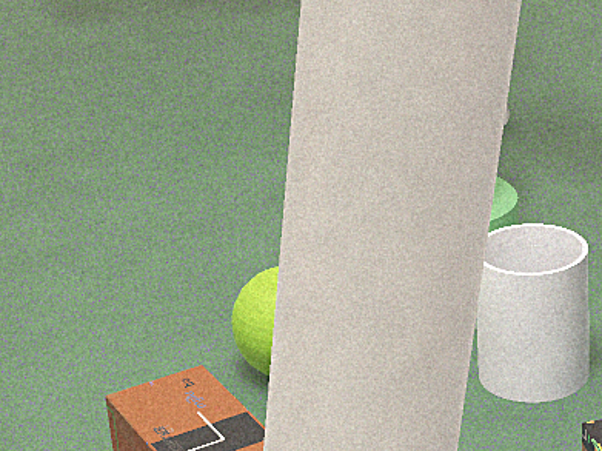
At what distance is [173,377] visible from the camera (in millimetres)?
1095

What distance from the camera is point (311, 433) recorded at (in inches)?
18.70

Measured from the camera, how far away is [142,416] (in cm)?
105.9

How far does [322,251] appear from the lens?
0.453 m

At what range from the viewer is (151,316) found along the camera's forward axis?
1328 mm

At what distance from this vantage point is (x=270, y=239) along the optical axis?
1425 millimetres

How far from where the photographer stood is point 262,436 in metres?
1.029
